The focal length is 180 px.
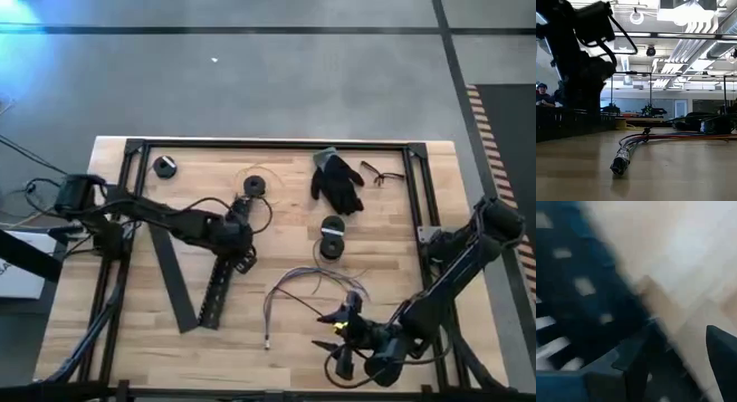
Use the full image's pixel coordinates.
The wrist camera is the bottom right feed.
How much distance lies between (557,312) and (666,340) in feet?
0.237

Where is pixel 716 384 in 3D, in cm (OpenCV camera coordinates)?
(6.1, 6.3, 12.9)

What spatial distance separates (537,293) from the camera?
0.118 m

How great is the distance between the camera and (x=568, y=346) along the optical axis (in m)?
0.118

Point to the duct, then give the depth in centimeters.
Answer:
(565,296), 11.9 centimeters

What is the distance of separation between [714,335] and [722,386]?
0.024 m

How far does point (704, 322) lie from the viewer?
5.06 inches

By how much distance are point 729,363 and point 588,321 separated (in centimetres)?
8.5

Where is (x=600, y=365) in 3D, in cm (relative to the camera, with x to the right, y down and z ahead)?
(-1.2, 2.1, 6.1)

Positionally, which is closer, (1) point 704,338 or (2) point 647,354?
(2) point 647,354

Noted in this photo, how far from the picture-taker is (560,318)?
119mm

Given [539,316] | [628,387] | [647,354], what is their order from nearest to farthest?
[628,387], [647,354], [539,316]

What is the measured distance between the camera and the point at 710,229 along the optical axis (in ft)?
0.420

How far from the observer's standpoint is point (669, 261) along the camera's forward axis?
12.7 centimetres

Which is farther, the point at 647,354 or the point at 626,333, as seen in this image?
the point at 626,333

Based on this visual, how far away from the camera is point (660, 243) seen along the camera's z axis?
127mm

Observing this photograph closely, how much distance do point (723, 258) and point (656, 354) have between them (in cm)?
8.6

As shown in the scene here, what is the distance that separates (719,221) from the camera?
0.128m
